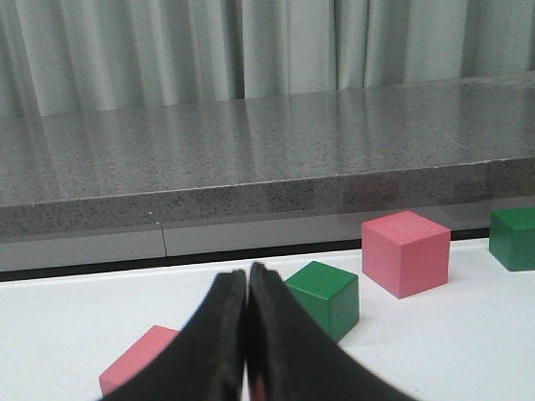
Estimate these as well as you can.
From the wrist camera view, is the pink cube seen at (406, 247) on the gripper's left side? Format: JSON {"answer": false}
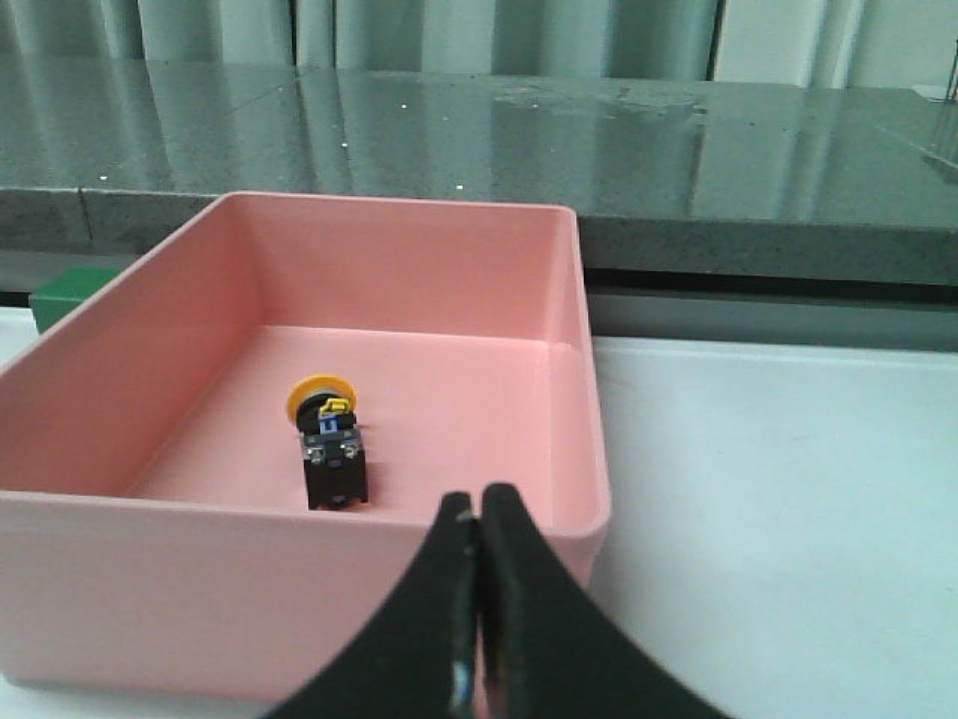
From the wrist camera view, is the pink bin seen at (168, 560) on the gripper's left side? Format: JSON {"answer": true}
